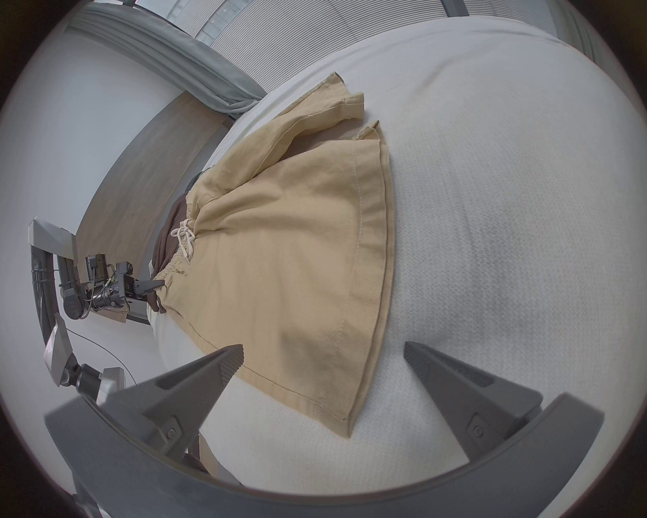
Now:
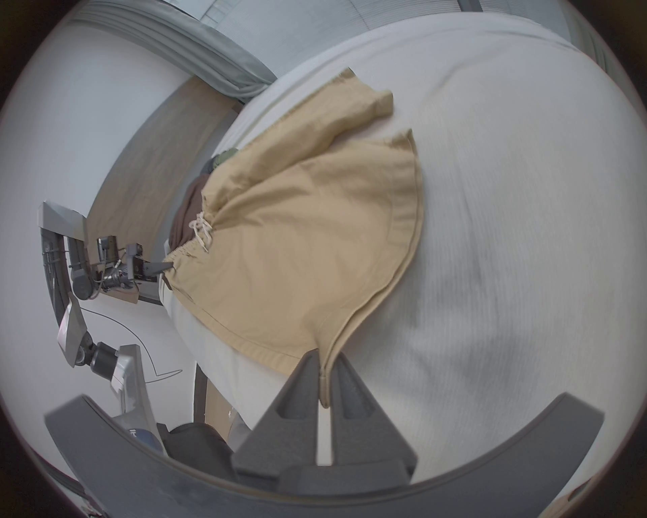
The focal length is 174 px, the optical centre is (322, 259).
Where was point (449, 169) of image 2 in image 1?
[439, 176]
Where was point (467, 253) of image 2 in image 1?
[466, 299]
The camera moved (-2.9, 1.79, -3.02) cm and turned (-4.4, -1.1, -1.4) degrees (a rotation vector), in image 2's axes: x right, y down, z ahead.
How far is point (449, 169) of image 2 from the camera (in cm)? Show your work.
Same point in image 1: (439, 176)
Lens distortion: too large to triangulate
Estimated depth ≈ 10.9 cm
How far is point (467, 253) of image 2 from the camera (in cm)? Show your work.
Same point in image 1: (466, 299)
Lens distortion: too large to triangulate
Estimated depth ≈ 9.1 cm
